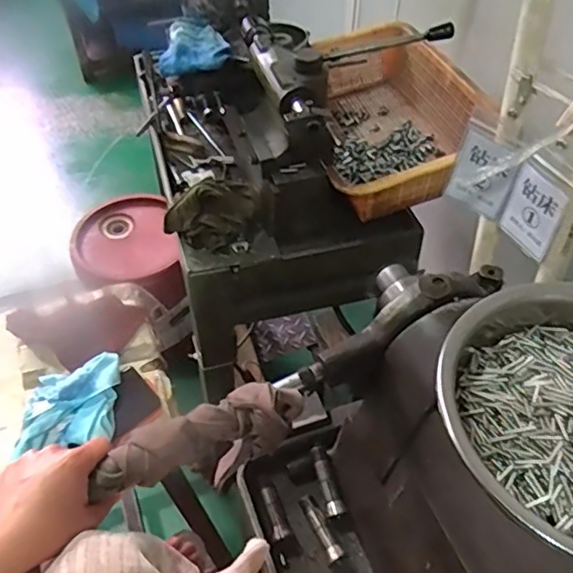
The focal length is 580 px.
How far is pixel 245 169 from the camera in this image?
1.059 metres

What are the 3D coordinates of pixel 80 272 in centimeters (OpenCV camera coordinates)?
(-50.4, -3.4, 138.3)

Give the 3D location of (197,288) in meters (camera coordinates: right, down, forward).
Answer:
(-0.132, 0.003, 0.851)

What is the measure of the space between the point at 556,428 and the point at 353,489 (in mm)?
311

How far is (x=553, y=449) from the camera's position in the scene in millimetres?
335

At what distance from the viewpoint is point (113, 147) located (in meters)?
2.207

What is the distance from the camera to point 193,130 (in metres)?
1.138

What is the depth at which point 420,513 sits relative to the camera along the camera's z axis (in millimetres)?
483

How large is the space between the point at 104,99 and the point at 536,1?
2.383 meters

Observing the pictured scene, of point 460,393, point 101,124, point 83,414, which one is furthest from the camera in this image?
point 101,124

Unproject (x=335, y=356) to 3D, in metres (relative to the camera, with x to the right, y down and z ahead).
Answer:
(0.040, 0.057, 0.475)

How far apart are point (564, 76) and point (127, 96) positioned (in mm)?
2363

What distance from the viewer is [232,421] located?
0.451m

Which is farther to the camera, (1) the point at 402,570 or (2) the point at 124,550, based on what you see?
(1) the point at 402,570

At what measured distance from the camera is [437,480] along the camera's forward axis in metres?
0.449

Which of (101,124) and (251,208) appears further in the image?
(101,124)

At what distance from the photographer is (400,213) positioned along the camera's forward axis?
93.1 centimetres

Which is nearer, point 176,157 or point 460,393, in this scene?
point 460,393

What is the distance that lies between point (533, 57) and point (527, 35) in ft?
0.070

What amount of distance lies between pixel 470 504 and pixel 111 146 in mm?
2098

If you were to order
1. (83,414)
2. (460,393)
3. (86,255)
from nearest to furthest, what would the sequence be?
1. (460,393)
2. (83,414)
3. (86,255)

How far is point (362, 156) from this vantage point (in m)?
1.004

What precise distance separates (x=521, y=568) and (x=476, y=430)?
10.6cm
